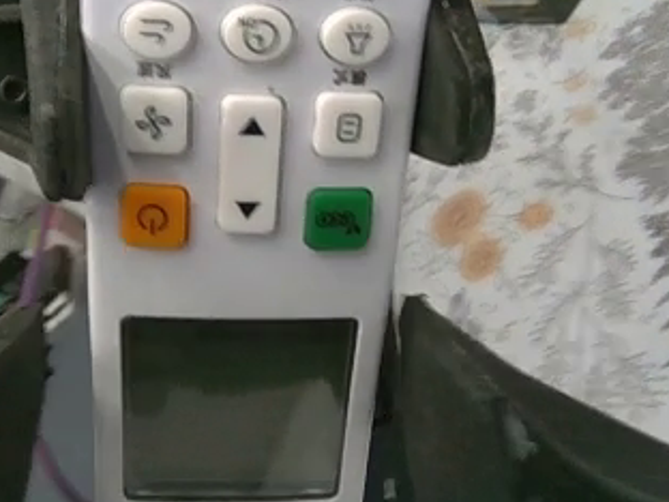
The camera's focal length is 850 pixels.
### How much further away from here is point (614,382) than the remote control at pixel (251,119) (centimetres)? A rough figure will do. Spell it out.
twenty-eight centimetres

### I need to know: is point (404,20) nearer the camera than point (277,468) is?
yes

### Depth check: is point (489,436) in front of point (382,262) from the camera's point of view?
yes

### What distance separates point (309,11) from the camera (centimetres)? A rough figure will do. Spell it out.
eleven centimetres

### need distance point (277,202) to point (404,20)
(in centimetres) A rough figure will do. Spell it out.
three centimetres

### distance from point (489,436) to point (309,11) (centimetres)? A rough figure will do. Spell it out.
six centimetres

### What depth would a depth sensor at the camera report for point (277,202) (centimetres)? A rough figure will do. Spell it out.
twelve centimetres

